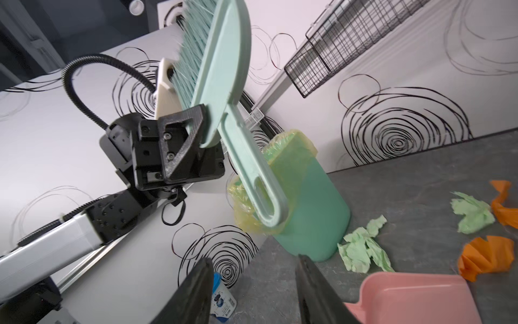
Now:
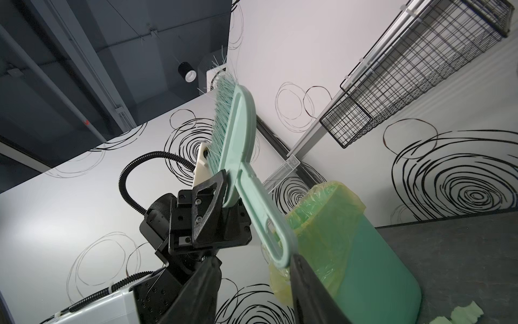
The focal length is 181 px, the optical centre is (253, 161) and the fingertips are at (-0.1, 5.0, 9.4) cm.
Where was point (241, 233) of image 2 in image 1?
[216, 169]
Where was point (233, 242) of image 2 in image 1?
[207, 177]
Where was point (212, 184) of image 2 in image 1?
[186, 119]
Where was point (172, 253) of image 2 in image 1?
[139, 184]
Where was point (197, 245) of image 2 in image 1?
[169, 181]
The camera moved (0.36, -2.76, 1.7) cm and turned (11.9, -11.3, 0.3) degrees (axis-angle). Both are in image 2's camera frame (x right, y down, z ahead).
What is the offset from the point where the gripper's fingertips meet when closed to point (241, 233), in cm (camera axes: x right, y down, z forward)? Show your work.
In image 1: (216, 169)
Lens distortion: small, but non-square pixels can throw off triangulation
Estimated depth ≈ 22.4 cm
Right of the camera ≈ -1.4 cm
Down from the camera ≈ 8.3 cm
From the fingertips = (right, down, depth) - fingertips = (-1.4, 8.3, 22.4) - (-0.1, 5.0, 9.4) = (-1.3, 3.3, 13.0) cm
Between the fingers? no
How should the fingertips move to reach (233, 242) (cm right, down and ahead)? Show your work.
In image 1: (207, 177)
Lens distortion: small, but non-square pixels can throw off triangulation
Estimated depth ≈ 21.8 cm
Right of the camera ≈ -2.4 cm
Down from the camera ≈ 9.1 cm
From the fingertips = (right, down, depth) - fingertips = (-2.4, 9.1, 21.8) - (-0.1, 5.0, 9.4) = (-2.3, 4.1, 12.4) cm
Between the fingers? no
